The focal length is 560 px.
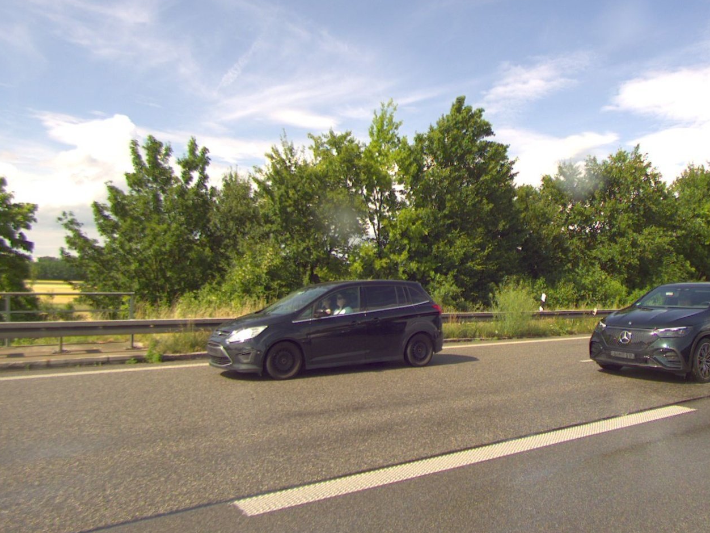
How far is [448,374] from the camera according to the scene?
365 inches

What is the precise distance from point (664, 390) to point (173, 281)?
16.1m

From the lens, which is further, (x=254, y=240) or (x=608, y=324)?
(x=254, y=240)

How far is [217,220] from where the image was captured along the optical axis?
2031 cm

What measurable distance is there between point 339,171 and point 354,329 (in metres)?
12.5

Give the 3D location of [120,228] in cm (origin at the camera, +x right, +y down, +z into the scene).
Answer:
(-756, -116, 1911)

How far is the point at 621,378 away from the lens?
891 centimetres

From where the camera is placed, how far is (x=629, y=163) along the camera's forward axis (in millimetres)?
30899

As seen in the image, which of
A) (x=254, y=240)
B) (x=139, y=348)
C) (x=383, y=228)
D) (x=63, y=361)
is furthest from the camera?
(x=383, y=228)

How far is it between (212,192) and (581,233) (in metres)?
20.2

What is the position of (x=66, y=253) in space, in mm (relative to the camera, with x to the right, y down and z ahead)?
(-10123, -417, 20937)

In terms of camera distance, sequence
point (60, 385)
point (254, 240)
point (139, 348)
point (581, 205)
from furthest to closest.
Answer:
point (581, 205) > point (254, 240) > point (139, 348) > point (60, 385)

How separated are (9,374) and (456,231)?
618 inches

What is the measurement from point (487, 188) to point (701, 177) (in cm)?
2036

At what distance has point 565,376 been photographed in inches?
355

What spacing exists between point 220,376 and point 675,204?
30.1 m

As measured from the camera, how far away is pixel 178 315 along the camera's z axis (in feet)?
50.0

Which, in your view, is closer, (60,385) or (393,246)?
(60,385)

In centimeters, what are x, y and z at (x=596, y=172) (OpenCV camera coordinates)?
(1386, -520, 3139)

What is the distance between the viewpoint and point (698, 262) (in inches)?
1317

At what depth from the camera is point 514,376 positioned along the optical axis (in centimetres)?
919

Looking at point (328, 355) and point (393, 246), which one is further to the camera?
point (393, 246)

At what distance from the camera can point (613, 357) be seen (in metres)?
9.36
